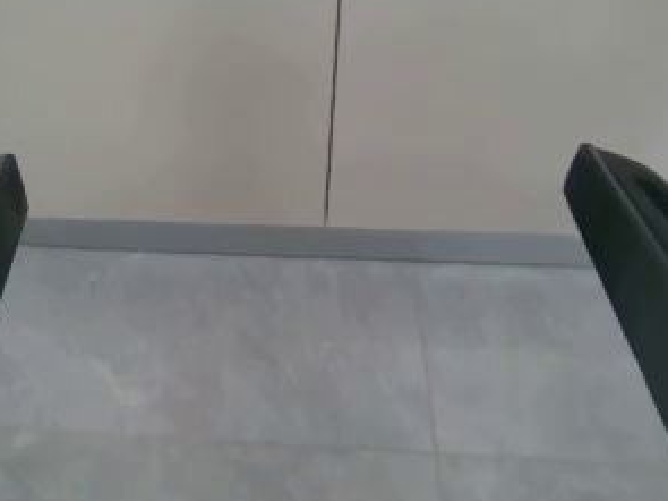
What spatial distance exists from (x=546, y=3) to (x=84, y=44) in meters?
0.454

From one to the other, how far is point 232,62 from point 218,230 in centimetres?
30.3

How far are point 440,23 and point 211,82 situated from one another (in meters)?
0.239

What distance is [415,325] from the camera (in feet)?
3.226

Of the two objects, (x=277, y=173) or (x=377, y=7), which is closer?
(x=377, y=7)

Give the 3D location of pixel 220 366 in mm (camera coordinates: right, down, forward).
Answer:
(-143, 144, 925)

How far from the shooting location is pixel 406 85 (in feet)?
2.537

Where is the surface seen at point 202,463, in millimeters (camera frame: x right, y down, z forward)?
(-151, 242, 843)

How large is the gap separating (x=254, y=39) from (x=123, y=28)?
133mm

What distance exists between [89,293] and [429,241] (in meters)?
0.467

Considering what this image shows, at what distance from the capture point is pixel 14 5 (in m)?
0.691

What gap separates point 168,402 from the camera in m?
0.890

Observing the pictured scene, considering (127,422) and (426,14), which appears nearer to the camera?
(426,14)

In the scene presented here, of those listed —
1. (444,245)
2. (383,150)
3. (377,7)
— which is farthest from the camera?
(444,245)

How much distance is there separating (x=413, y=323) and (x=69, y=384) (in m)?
0.443

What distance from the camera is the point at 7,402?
0.869m

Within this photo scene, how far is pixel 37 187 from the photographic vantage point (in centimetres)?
87.2

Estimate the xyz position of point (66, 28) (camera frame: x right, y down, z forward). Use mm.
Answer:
(-270, -224, 712)

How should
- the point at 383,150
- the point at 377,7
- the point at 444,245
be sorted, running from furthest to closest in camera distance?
the point at 444,245, the point at 383,150, the point at 377,7

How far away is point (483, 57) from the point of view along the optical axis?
0.752 m

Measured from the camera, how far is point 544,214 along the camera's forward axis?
0.921m

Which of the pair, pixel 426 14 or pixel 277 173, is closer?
pixel 426 14

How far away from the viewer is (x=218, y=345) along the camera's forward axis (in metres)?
0.944
